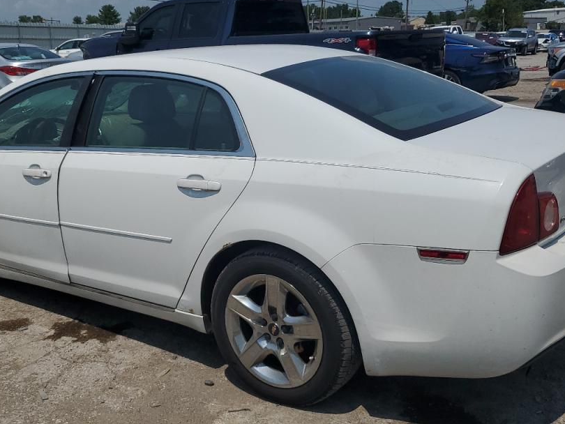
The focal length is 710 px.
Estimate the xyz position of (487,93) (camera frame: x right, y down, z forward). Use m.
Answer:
(4.86, -2.83, 17.29)

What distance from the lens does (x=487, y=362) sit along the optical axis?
285cm

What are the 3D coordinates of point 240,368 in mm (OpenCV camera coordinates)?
(-202, 745, 3369)

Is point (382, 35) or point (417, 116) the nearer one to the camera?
point (417, 116)

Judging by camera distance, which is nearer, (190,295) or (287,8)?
(190,295)

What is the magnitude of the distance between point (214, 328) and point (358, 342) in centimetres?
75

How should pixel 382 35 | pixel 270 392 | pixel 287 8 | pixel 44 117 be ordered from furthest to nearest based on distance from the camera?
pixel 287 8 > pixel 382 35 > pixel 44 117 > pixel 270 392

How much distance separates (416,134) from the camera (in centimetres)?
314

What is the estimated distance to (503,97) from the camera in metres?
16.0

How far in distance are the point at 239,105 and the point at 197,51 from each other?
2.80 feet

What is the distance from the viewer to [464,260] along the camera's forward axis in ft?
8.96

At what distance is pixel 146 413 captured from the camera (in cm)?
327

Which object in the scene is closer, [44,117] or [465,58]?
[44,117]

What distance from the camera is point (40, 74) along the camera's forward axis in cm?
410

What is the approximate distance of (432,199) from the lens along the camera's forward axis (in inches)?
109

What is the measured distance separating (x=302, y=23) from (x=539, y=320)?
934cm

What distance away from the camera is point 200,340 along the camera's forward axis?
4065 mm

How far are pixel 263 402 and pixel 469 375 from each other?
0.99m

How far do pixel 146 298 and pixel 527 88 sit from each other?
16.8 metres

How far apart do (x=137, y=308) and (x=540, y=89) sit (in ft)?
53.9

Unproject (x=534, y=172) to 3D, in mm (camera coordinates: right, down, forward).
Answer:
(967, -152, 2817)

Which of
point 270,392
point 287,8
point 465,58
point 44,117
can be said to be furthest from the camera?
point 465,58

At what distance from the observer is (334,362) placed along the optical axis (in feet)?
10.0
